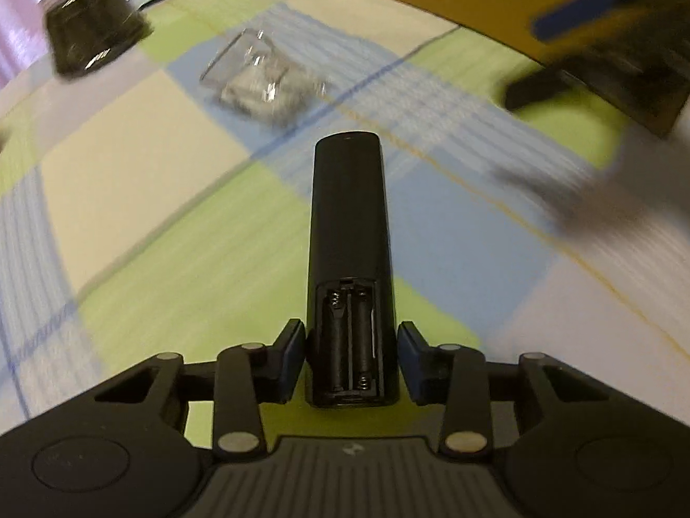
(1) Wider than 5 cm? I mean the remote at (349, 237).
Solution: No.
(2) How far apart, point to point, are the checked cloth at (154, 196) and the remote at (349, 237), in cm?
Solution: 14.1
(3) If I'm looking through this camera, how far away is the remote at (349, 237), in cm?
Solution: 16.8
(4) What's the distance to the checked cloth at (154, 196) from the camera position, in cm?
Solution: 22.5
